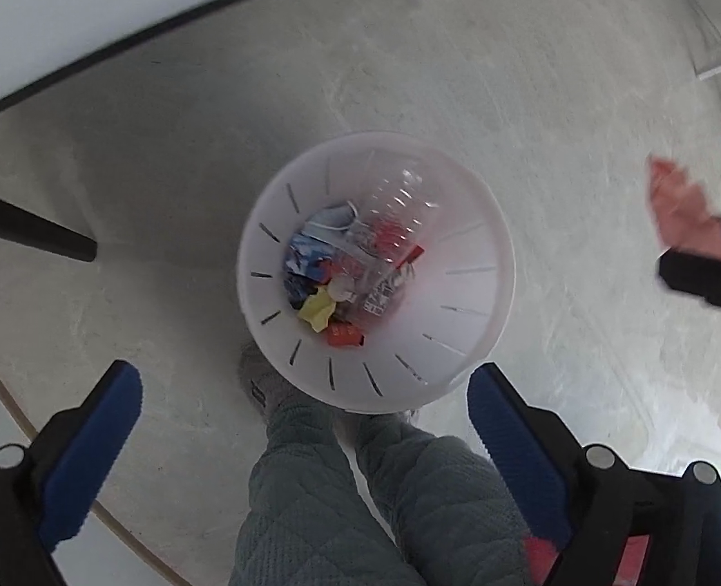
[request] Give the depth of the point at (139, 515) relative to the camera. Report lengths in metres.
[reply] Approximately 0.808 m
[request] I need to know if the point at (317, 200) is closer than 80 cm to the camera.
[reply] Yes
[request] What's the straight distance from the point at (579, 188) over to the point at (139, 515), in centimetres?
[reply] Approximately 133.4 cm
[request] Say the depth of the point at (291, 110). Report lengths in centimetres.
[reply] Approximately 83.1 cm
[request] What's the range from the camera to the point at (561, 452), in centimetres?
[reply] Approximately 8.1 cm
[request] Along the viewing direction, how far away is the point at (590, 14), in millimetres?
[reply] Approximately 965 mm
